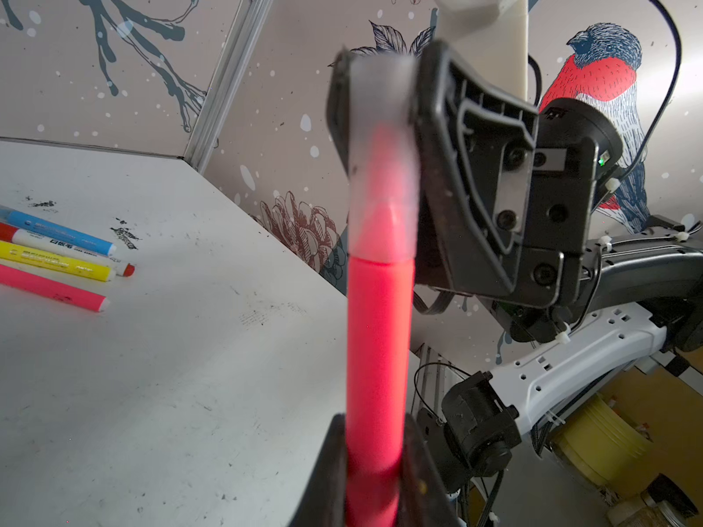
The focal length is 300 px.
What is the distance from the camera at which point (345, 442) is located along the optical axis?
7.2 cm

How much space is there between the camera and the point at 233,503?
0.271 m

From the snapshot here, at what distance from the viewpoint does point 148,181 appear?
0.577m

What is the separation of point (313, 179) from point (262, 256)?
216 mm

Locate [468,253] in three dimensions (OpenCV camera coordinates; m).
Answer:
(0.035, -0.003, 0.087)

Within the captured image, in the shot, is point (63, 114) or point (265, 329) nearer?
point (265, 329)

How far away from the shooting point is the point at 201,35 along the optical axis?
0.627 m

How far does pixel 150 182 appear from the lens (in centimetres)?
57.9

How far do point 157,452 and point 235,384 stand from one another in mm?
96

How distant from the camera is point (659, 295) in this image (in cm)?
27.1

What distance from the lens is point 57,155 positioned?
1.619ft

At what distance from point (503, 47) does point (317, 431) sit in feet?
1.274

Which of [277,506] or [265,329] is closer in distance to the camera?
[277,506]

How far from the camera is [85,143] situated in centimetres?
58.7

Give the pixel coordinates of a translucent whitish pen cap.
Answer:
[382, 155]

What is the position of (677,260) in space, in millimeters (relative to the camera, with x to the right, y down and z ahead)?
(303, -3, 255)

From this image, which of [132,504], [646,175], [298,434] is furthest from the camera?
[646,175]

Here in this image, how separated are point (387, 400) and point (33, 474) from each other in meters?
0.297
